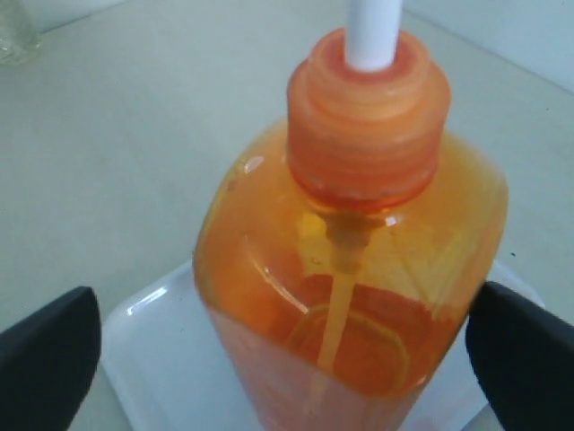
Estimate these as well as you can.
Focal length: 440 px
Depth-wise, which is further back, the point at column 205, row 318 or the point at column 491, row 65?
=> The point at column 491, row 65
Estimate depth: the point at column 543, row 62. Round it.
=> ~46cm
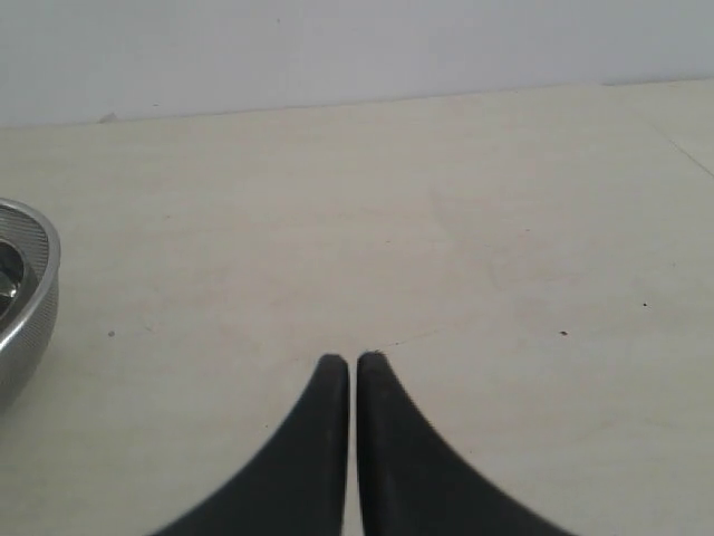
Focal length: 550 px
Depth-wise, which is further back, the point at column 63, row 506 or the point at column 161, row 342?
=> The point at column 161, row 342
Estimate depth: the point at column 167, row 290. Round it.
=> ~39cm
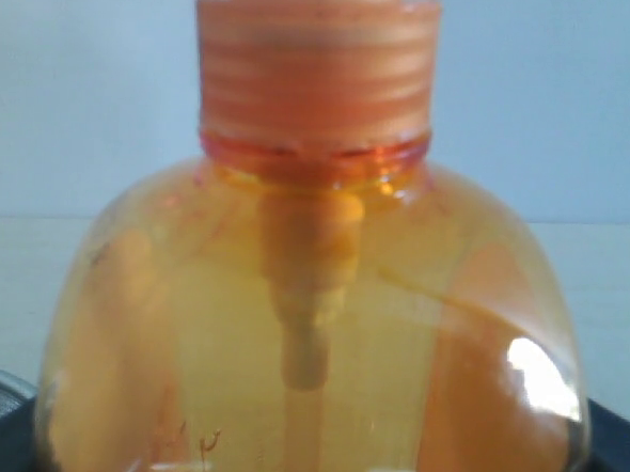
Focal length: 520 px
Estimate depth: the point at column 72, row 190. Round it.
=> ~51cm
